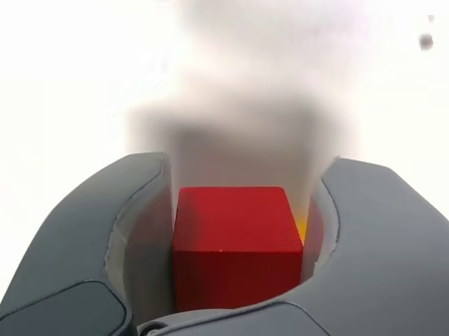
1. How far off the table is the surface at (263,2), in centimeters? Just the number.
0.0
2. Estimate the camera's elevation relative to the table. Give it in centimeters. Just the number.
17.8
